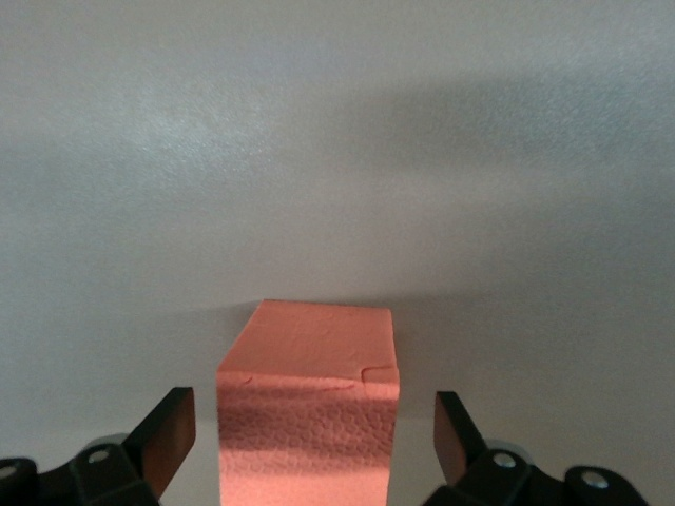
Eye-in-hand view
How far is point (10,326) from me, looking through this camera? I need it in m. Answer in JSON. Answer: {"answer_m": 0.200}
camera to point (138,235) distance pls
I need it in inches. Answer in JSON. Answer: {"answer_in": 7.2}
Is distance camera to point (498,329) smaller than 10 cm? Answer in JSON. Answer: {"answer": false}
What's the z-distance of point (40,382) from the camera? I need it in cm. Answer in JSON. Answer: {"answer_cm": 20.9}
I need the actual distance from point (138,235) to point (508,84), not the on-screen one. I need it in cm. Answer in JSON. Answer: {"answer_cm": 16.8}
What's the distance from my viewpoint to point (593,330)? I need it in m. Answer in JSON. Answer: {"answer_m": 0.183}
